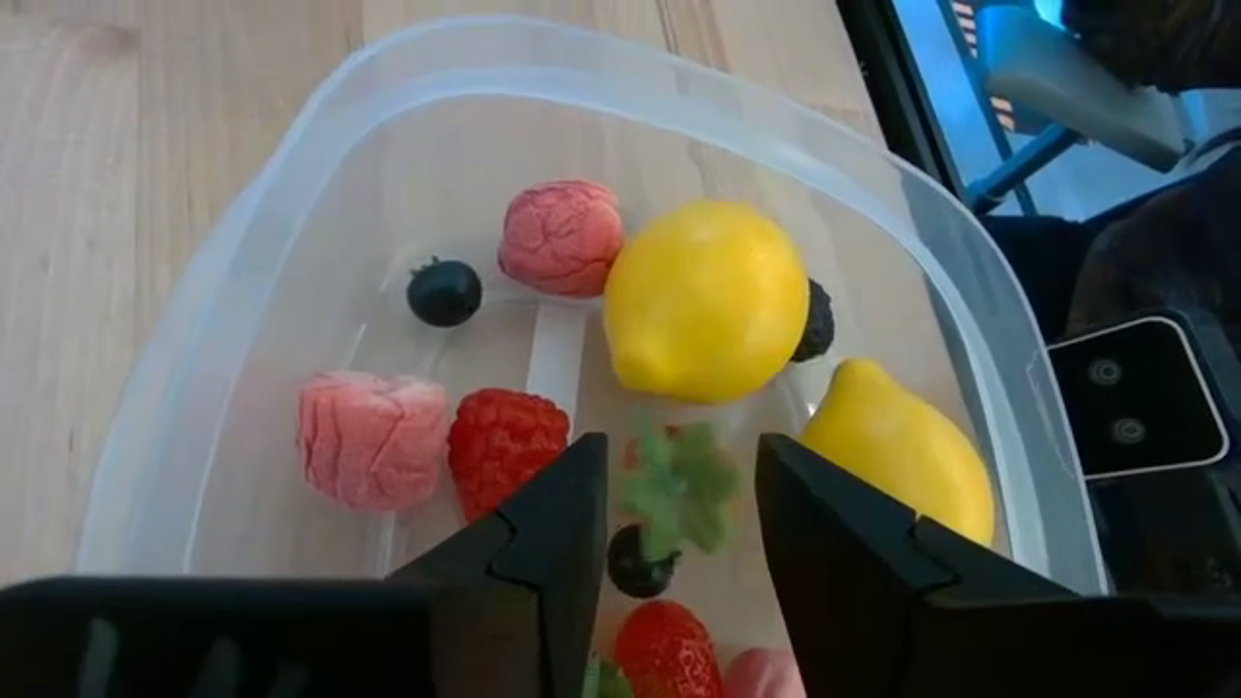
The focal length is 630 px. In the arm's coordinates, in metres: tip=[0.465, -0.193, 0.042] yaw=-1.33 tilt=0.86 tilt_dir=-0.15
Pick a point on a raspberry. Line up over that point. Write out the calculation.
Raspberry: pixel (507, 446)
Spot straight below the gripper: (557, 527)
Gap right in the picture ≈ -0.026 m
Gap up in the picture ≈ 0.005 m
Picture right, in the arm's axes = (cos(yaw), sin(yaw)) = (cos(-1.33), sin(-1.33)) = (0.238, -0.971)
Picture up, in the arm's axes = (-sin(yaw), cos(yaw)) = (0.971, 0.238)
Move = gap right · picture right + gap up · picture up = -0.026 · (0.238, -0.971) + 0.005 · (0.971, 0.238) = (-0.001, 0.026) m
Goal = tip + move = (0.465, -0.193) + (-0.001, 0.026) = (0.464, -0.167) m
Length of the move = √((-0.001)² + 0.026²) = 0.026 m
Lined up before moving (within 0.02 m)? 0.026 ≥ 0.02, so no
